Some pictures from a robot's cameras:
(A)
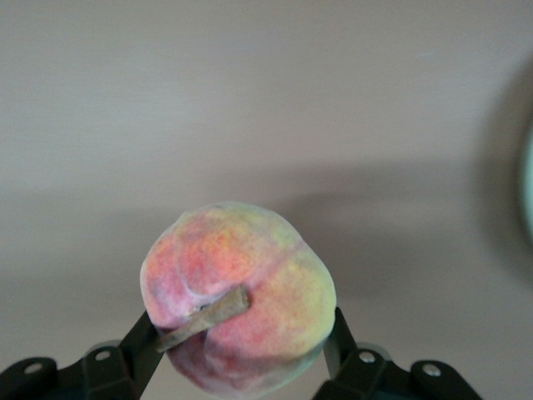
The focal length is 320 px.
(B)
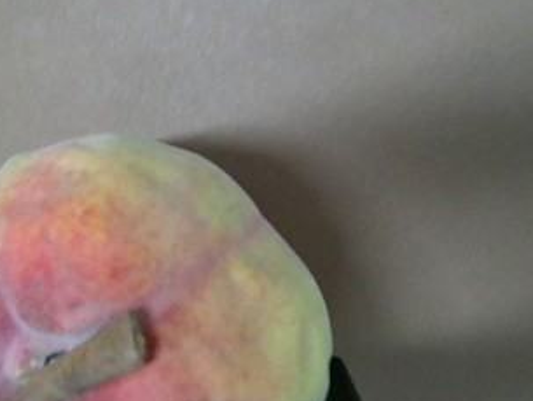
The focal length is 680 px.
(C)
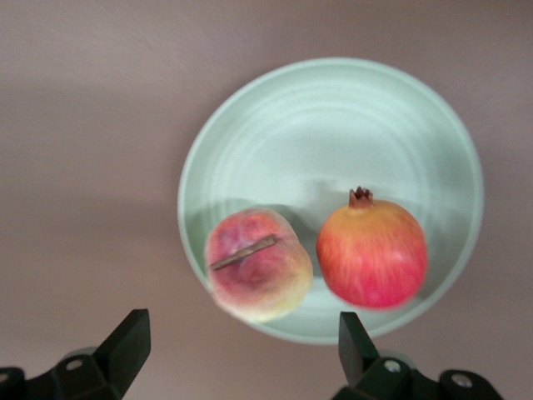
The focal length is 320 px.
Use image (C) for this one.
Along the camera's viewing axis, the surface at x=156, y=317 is 30.8 cm out.
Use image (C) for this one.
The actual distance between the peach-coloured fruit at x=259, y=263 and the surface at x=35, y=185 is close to 21.4 cm.
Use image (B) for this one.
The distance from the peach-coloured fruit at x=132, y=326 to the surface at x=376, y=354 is 7.7 cm.
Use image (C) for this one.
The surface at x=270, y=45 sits 23.9 cm from the camera.
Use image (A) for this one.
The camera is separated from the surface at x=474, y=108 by 23.3 cm.
